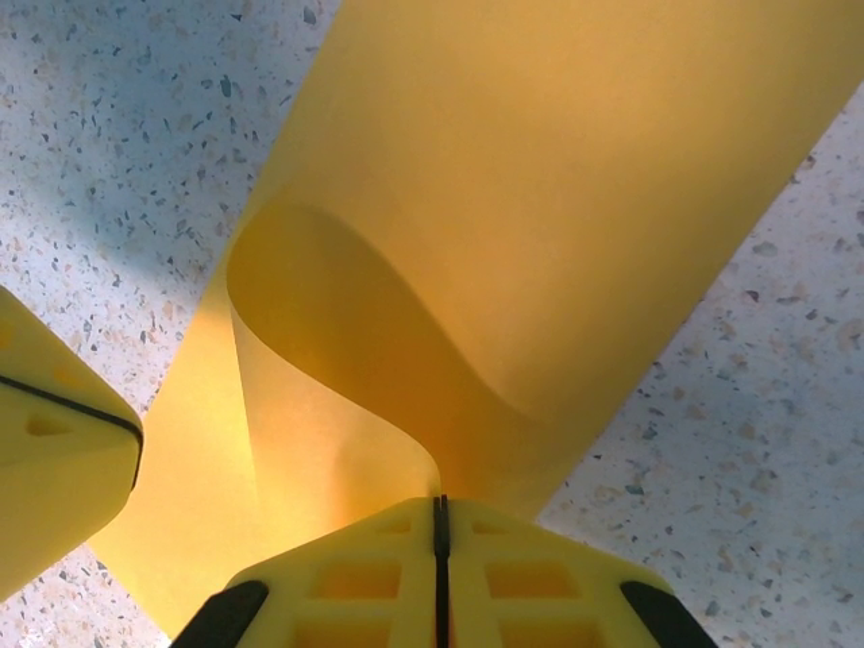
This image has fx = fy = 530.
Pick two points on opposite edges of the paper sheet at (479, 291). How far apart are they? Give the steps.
Physical span ≈ 9.5 cm
Opposite edges: (277, 141), (622, 398)
Apparent span = √((622 − 277)² + (398 − 141)²) = 430 px
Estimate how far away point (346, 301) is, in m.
0.12
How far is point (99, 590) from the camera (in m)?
0.16
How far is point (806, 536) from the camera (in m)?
0.09
